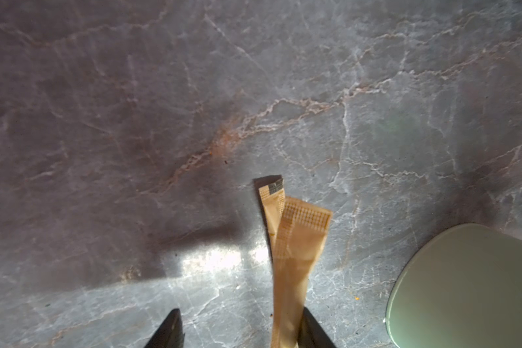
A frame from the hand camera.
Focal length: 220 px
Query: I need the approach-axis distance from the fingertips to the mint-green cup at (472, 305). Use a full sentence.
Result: The forward offset of the mint-green cup at (472, 305) from the gripper's fingertips along the gripper's axis is 0.7 inches.
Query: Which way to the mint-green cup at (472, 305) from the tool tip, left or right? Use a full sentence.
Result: With respect to the fingers, the mint-green cup at (472, 305) is located on the right.
